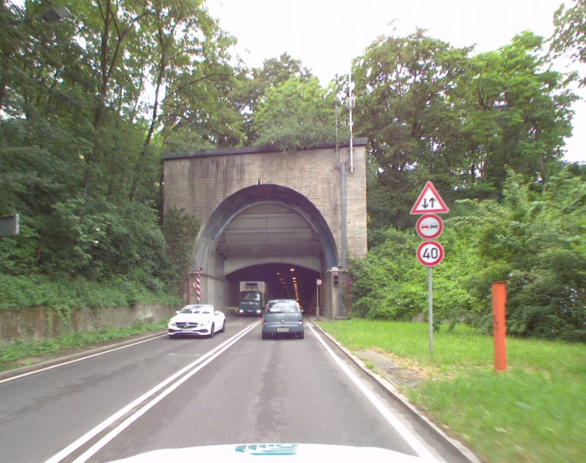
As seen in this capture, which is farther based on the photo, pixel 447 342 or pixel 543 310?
pixel 543 310

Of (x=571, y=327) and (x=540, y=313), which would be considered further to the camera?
(x=540, y=313)

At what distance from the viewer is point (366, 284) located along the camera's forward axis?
27017mm

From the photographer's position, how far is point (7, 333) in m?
9.99

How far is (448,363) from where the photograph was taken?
27.1 feet

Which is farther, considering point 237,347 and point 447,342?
point 237,347

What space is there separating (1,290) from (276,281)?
182 ft

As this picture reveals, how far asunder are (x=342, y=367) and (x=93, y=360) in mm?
6521

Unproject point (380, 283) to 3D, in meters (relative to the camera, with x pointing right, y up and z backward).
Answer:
(5.77, -3.47, -26.39)

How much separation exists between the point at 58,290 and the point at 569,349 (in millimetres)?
15650

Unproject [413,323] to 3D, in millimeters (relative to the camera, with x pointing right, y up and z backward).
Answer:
(6320, -4842, -20693)

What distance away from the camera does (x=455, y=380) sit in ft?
18.2

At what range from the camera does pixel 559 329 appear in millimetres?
12206

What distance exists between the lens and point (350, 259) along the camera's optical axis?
28.7m

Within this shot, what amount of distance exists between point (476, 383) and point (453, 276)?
2045 cm

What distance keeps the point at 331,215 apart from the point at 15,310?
2213cm

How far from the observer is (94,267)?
68.7ft

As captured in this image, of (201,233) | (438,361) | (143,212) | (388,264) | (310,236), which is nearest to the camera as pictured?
(438,361)

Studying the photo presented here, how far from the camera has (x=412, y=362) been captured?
339 inches

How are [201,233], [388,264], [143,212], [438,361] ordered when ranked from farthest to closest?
[201,233]
[388,264]
[143,212]
[438,361]

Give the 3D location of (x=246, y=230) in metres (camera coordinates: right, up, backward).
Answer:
(-4.22, 0.03, -34.83)

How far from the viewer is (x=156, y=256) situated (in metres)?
28.1

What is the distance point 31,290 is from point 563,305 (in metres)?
16.5
